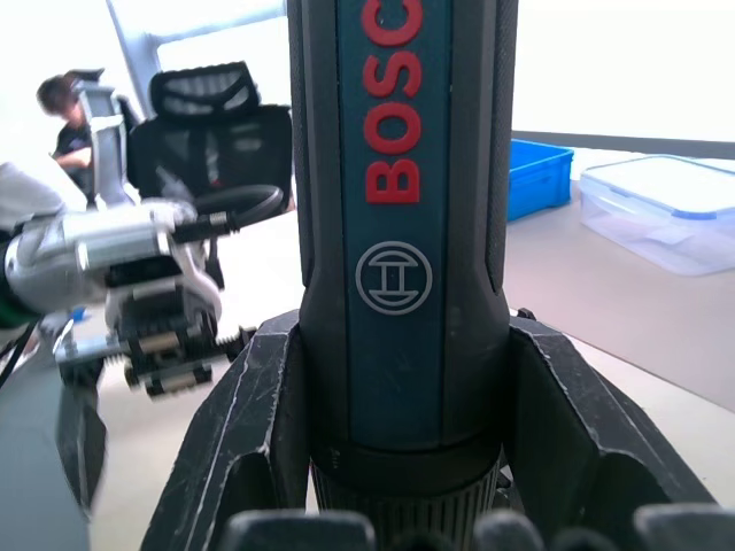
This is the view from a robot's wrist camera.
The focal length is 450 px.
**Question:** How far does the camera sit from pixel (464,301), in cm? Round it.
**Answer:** 7 centimeters

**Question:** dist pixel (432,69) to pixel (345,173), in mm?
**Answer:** 19 millimeters

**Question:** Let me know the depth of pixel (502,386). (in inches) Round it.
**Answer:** 3 inches

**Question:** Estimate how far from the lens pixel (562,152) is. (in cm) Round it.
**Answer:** 65 centimeters

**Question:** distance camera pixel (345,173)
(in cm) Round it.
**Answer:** 7 centimeters

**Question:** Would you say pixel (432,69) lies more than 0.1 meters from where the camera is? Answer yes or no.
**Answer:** No

